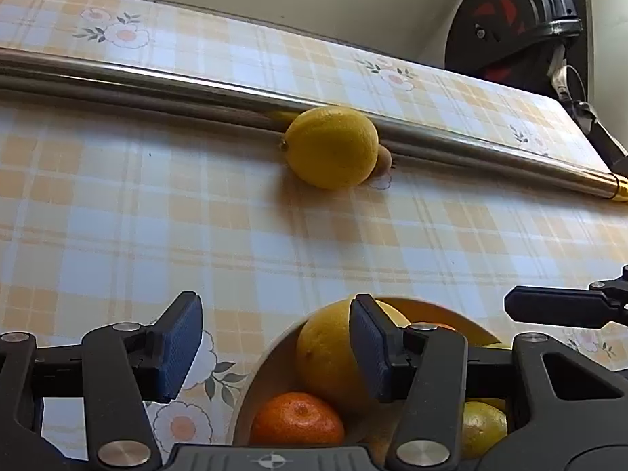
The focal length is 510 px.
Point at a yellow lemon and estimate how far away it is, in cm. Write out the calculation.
Location: (329, 144)
Endpoints: (282, 148), (377, 148)
Size in pixels = 377 - 282 = 95 px
Actual size ≈ 6.1 cm
Depth = focal length * actual size / size in pixels = 510 * 6.1 / 95 = 32.7 cm
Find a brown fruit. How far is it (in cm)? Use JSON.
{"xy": [291, 419], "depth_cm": 19.0}
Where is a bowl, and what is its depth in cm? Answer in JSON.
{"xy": [273, 376], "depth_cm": 21.1}
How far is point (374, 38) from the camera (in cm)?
160.5
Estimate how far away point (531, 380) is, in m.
0.076
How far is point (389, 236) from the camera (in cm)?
33.5
